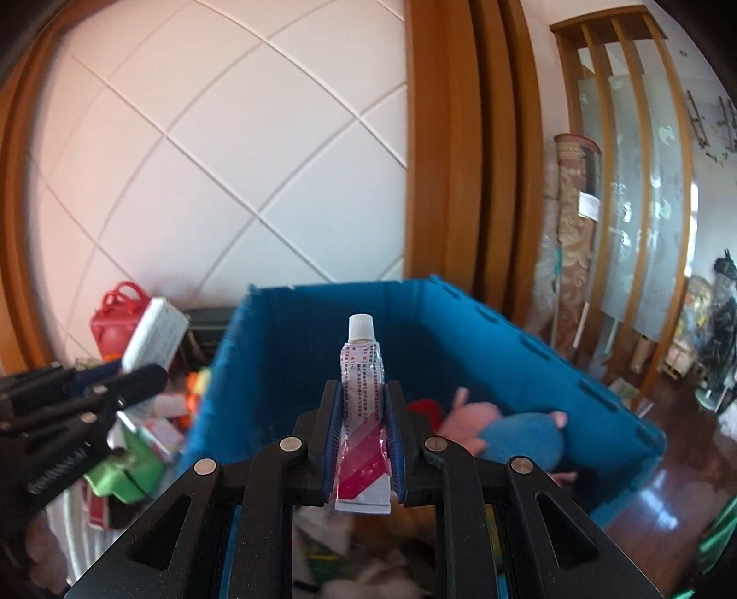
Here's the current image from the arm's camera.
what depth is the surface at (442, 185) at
About 73.4 centimetres.
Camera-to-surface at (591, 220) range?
About 78.7 centimetres.
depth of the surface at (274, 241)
About 79.0 centimetres.
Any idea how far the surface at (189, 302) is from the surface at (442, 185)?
About 84.8 centimetres.
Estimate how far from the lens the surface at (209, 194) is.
About 68.6 centimetres.
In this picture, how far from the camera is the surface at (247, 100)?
About 60.2 centimetres.
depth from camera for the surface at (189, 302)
About 78.1 centimetres.
